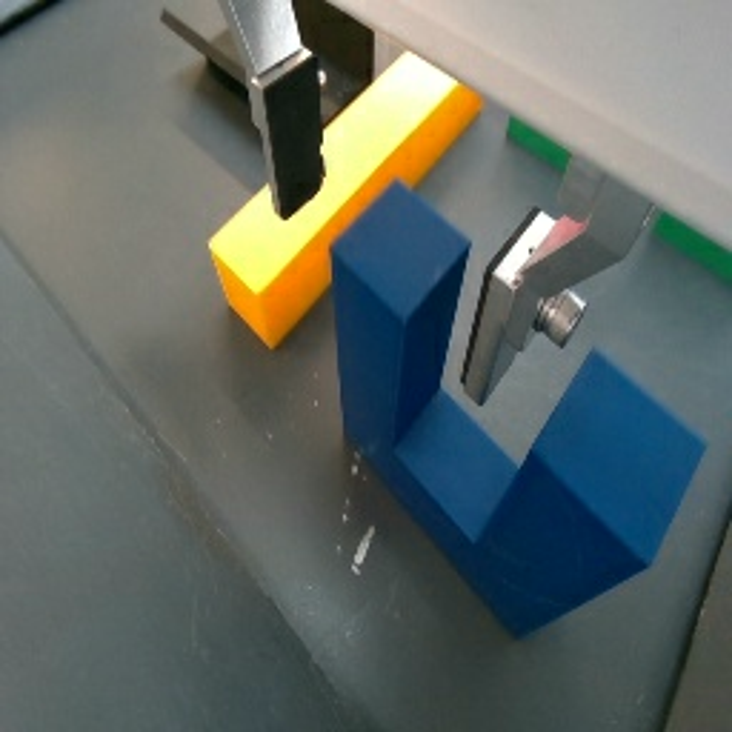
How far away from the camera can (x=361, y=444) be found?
0.677 ft

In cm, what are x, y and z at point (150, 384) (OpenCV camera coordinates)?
(-10.8, 0.7, 23.1)

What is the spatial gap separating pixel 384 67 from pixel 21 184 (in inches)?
10.17

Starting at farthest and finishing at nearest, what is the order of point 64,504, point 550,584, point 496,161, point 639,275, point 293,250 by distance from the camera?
point 496,161 → point 639,275 → point 293,250 → point 64,504 → point 550,584

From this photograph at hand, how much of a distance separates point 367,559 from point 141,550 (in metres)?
0.091

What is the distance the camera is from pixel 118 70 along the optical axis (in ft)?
1.115

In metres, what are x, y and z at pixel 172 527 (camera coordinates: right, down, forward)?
(-0.075, 0.049, 0.180)

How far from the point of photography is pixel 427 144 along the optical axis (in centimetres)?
27.0

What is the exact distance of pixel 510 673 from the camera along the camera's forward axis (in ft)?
0.577

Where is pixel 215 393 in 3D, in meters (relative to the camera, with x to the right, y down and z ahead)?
(-0.073, 0.011, 0.228)

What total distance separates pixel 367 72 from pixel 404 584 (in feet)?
0.838

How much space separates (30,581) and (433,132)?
0.253m

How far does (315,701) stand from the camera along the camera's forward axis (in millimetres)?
158

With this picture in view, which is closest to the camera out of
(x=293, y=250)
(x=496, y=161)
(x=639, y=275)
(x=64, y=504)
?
(x=64, y=504)

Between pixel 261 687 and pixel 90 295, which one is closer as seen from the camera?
pixel 261 687

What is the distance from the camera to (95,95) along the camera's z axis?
329 millimetres

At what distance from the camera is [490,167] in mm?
288

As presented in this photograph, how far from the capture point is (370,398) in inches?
6.61

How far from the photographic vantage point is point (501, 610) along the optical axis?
17.6 cm

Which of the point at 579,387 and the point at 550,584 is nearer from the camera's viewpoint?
the point at 579,387

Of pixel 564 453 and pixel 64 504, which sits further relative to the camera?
pixel 64 504

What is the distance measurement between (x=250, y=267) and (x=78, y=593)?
12.0 centimetres

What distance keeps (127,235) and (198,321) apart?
0.239 feet
